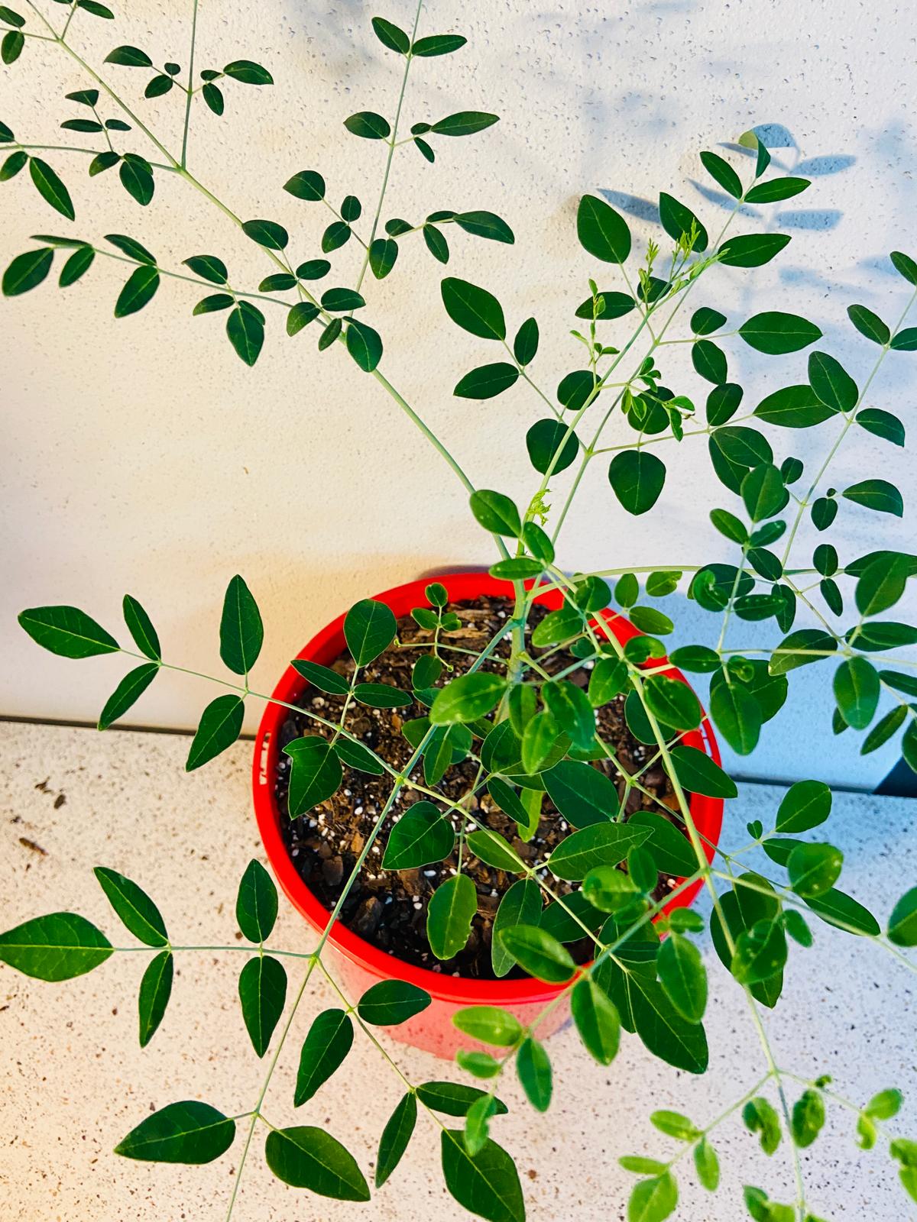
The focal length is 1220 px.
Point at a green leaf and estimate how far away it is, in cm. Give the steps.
Position in the image: (180, 1134)
Opposite edges: (115, 1146), (235, 1126)
Size in pixels = √((235 − 115)² + (1146 − 1126)²) = 122 px
Real size ≈ 3.2 cm
Distance = focal length × real size ÷ size in pixels = 1220 × 3.2 ÷ 122 = 32.0 cm
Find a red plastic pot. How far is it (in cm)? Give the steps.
Position in the image: (360, 950)
Opposite edges: (396, 586), (452, 1056)
Size in pixels = √((452 − 396)² + (1056 − 586)²) = 473 px
Real size ≈ 18.2 cm
Distance = focal length × real size ÷ size in pixels = 1220 × 18.2 ÷ 473 = 46.9 cm
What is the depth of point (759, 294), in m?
0.423
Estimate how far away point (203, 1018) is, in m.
0.549
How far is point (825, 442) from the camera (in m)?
0.467
